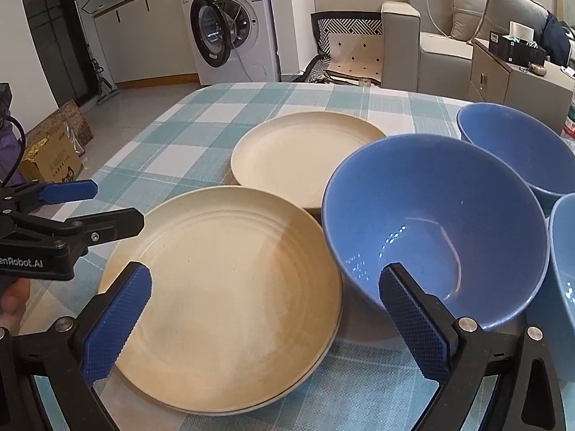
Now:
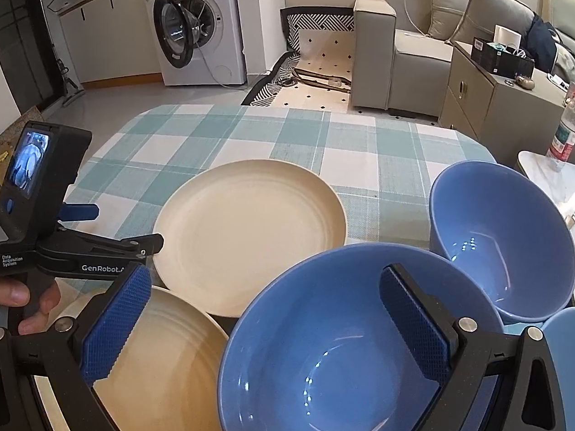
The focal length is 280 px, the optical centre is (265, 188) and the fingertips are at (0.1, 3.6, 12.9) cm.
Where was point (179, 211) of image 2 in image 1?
[251, 149]
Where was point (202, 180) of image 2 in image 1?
[268, 127]
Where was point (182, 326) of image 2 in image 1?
[261, 222]
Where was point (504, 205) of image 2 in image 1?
[518, 139]
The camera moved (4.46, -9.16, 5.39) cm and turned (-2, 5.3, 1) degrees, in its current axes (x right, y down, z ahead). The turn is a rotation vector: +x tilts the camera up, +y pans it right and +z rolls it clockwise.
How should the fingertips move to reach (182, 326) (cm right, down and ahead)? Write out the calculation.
Same point in image 1: (261, 222)
Lens distortion: too large to triangulate
Estimated depth ~ 20.8 cm
Right of the camera ~ -7.0 cm
Down from the camera ~ 11.8 cm
Offset = (right, down, depth) - fingertips = (-7.0, 11.8, 20.8) - (0.1, 3.6, 12.9) = (-7.1, 8.2, 7.9) cm
Between the fingers? no
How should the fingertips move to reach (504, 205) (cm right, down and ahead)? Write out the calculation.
Same point in image 1: (518, 139)
Lens distortion: too large to triangulate
Estimated depth ~ 20.5 cm
Right of the camera ~ 24.2 cm
Down from the camera ~ 1.8 cm
Offset = (right, down, depth) - fingertips = (24.2, 1.8, 20.5) - (0.1, 3.6, 12.9) = (24.1, -1.8, 7.6) cm
Between the fingers? no
